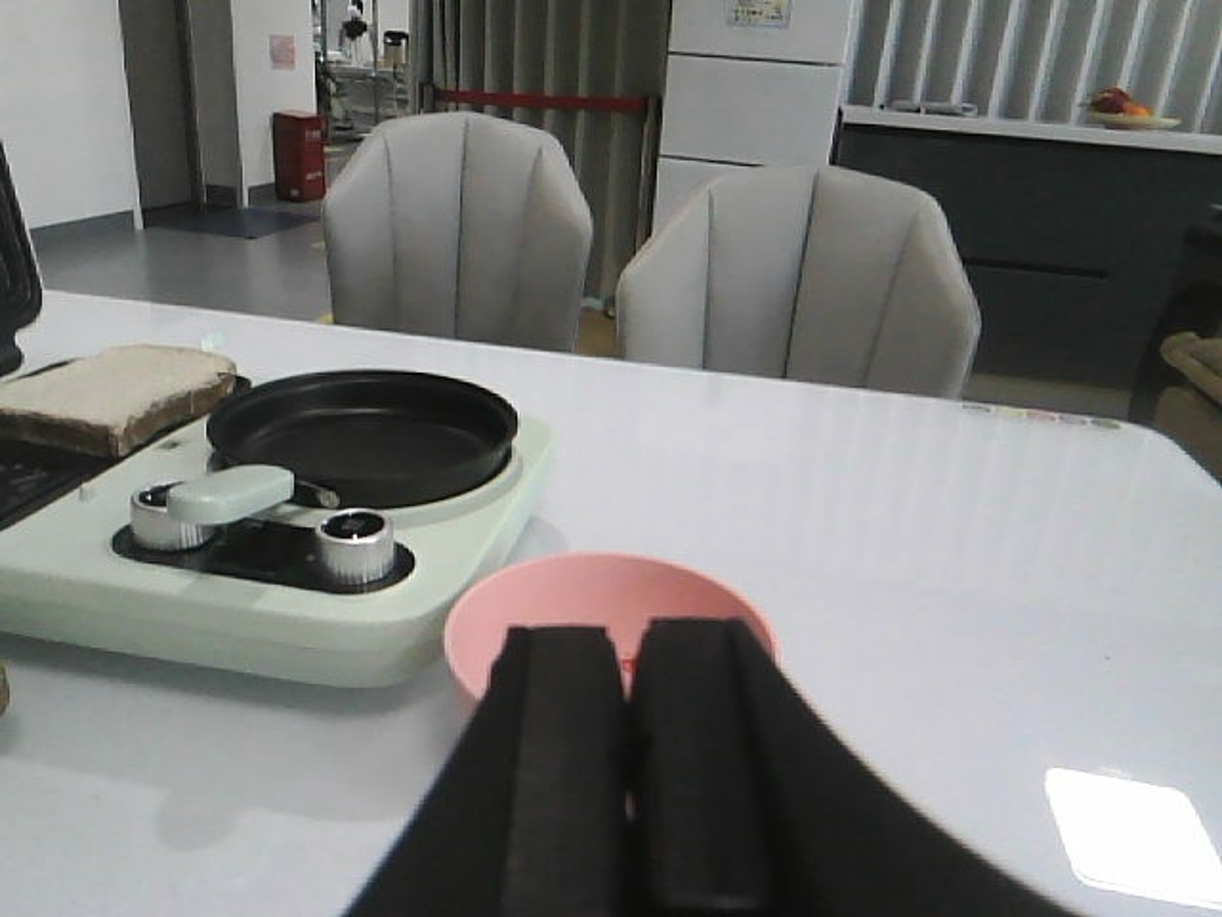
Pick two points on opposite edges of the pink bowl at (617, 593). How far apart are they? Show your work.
Actual size ≈ 12.8 cm
Opposite edges: (446, 631), (753, 608)
Size in the image = √((753 - 446)² + (631 - 608)²) = 308 px
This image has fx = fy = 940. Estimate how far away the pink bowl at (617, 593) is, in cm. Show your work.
Distance from the camera = focal length · actual size / size in the image = 940 · 12.8 / 308 = 39.1 cm
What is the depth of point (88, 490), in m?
0.45
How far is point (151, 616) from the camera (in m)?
0.38
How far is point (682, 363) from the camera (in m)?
1.32
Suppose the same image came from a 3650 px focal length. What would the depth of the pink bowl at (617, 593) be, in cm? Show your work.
Distance from the camera = focal length · actual size / size in the image = 3650 · 12.8 / 308 = 151.7 cm
